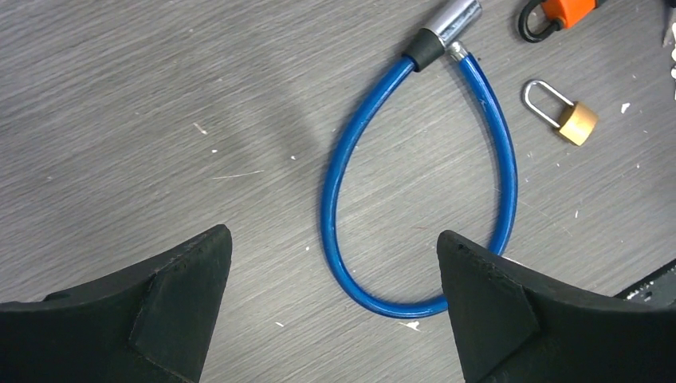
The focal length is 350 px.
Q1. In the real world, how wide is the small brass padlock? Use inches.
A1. 1.0 inches

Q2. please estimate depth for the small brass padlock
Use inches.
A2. 11.5 inches

